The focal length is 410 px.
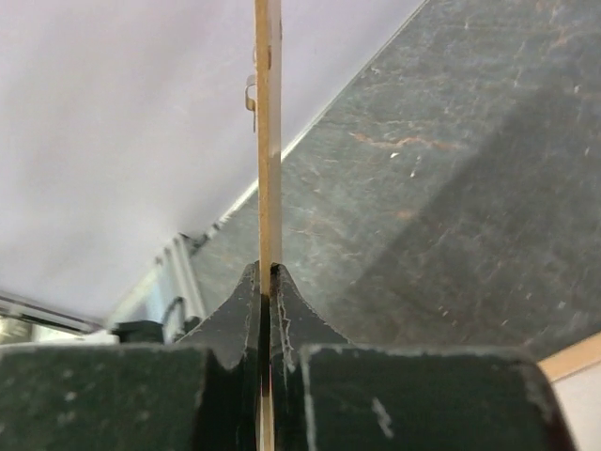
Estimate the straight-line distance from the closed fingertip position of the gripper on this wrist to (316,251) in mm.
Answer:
425

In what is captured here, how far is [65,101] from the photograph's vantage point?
23.22 inches

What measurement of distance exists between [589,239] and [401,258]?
0.18m

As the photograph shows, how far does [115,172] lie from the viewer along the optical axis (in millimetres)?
689

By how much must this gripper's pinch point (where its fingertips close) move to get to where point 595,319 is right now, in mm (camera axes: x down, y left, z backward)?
(60, -255, -201)

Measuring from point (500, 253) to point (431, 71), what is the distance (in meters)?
0.29

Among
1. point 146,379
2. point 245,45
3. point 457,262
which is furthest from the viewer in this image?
point 245,45

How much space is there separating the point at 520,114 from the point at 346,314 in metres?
0.30

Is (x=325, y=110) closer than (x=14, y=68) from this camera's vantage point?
No

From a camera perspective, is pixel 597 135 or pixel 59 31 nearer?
pixel 597 135

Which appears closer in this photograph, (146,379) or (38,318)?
(146,379)

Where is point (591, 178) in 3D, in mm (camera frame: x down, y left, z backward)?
(-44, -271, -398)

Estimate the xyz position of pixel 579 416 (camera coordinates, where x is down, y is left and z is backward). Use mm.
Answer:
(147, -214, -326)

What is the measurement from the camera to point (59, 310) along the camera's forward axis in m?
0.81

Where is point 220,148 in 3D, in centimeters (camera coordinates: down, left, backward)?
(-14.2, 15.0, -74.6)

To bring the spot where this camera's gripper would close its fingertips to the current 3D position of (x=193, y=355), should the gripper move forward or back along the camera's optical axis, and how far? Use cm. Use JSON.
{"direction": "back", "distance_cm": 11.5}

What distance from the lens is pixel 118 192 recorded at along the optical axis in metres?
0.71

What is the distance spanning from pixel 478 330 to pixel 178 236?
60.0 centimetres

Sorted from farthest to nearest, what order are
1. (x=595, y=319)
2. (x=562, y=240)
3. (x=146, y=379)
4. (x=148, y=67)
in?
1. (x=148, y=67)
2. (x=562, y=240)
3. (x=595, y=319)
4. (x=146, y=379)

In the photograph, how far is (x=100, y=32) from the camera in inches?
21.98

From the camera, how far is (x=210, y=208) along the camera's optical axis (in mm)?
817

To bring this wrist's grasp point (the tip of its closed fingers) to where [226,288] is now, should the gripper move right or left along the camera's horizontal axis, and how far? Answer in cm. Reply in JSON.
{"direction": "left", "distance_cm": 10.9}

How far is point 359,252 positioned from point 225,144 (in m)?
0.36

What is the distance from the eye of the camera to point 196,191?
0.78m

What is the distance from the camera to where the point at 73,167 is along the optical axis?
25.77 inches

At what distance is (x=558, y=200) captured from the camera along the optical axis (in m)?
0.41

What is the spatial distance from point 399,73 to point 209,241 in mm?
427
